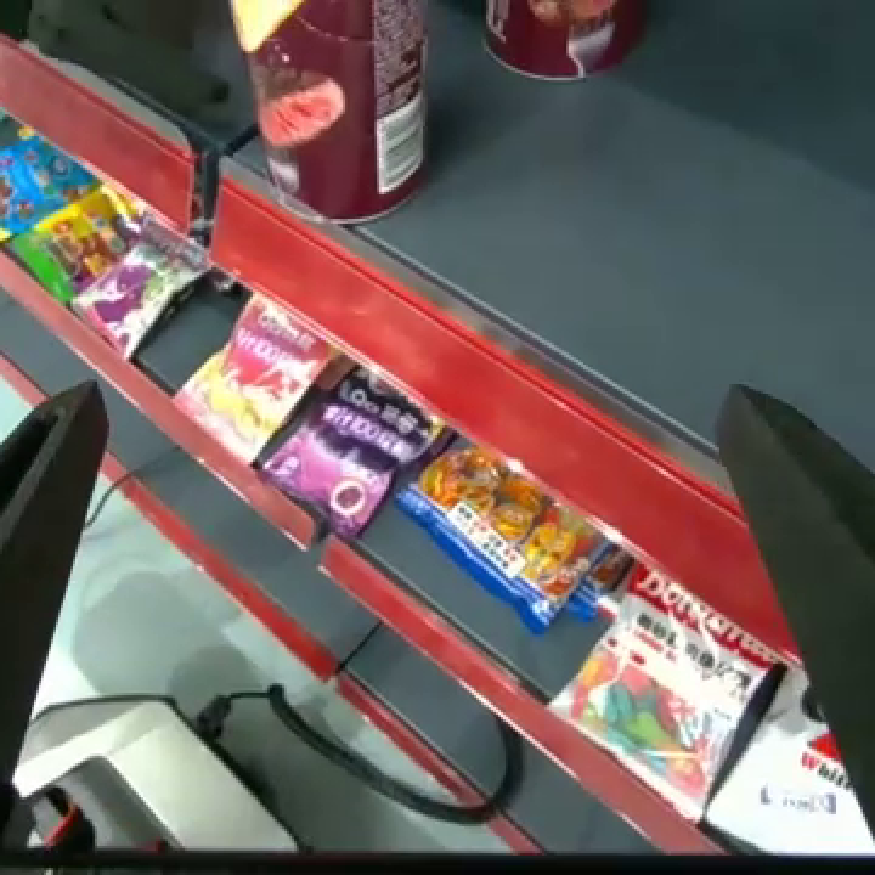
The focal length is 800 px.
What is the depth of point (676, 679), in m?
0.587
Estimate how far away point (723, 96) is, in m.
0.336
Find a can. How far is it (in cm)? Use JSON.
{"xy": [336, 49], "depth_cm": 24.0}
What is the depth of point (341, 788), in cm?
104.0
